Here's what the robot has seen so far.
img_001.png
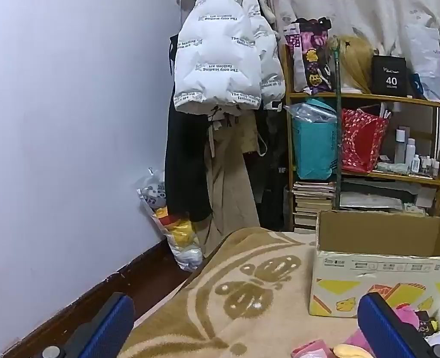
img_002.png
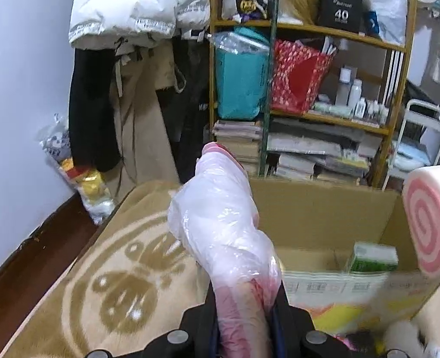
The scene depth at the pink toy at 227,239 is 0.103 m.
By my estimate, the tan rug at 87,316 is 0.271 m from the camera.
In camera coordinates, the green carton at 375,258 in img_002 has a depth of 0.235 m.
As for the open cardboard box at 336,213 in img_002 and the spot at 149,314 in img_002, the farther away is the open cardboard box at 336,213 in img_002.
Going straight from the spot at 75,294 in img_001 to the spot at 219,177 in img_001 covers 0.813 m.
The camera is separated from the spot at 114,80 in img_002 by 0.814 m.
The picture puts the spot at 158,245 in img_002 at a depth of 0.381 m.
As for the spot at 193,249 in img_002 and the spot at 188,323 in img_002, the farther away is the spot at 193,249 in img_002.
